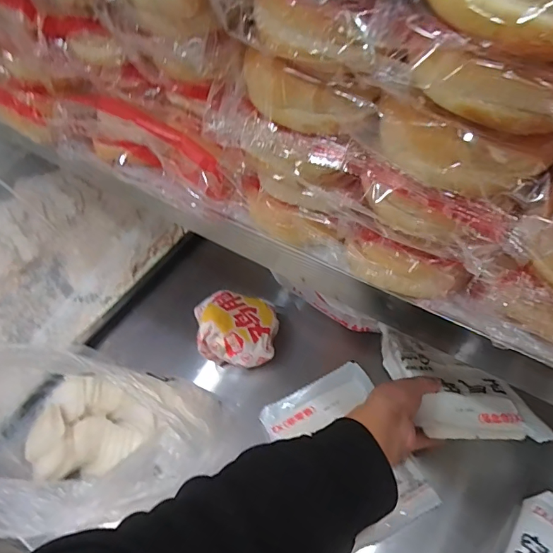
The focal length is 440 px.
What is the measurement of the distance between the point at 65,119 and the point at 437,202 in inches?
13.64

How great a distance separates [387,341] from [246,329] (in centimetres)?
18.1

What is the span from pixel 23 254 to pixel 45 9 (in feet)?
1.585

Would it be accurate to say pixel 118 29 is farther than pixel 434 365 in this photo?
No

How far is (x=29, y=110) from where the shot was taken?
0.409 meters

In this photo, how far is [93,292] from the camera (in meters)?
0.656

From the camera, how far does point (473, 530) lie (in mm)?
484

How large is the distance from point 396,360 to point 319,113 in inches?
14.72

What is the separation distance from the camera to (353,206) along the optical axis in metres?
0.276

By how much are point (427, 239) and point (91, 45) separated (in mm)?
294

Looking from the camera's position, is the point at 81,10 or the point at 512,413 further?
the point at 512,413

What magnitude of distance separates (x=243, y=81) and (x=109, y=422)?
1.440 feet

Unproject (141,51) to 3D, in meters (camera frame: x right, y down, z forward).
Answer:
(-0.095, -0.159, 0.312)

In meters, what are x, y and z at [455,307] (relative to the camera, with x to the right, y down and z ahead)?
(0.129, 0.022, 0.318)

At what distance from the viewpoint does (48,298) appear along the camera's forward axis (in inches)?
27.55

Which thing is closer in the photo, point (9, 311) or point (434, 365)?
point (434, 365)

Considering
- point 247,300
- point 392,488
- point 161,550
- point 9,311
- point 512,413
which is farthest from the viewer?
point 9,311

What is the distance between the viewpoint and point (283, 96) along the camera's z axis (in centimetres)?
24.9

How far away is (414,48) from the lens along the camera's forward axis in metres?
0.186

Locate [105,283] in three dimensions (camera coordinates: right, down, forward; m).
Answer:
(-0.260, 0.010, 0.671)

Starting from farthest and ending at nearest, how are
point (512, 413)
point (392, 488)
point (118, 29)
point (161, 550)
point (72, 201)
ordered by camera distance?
point (72, 201) → point (512, 413) → point (392, 488) → point (118, 29) → point (161, 550)

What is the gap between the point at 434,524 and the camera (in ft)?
1.546

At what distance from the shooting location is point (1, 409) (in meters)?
0.552
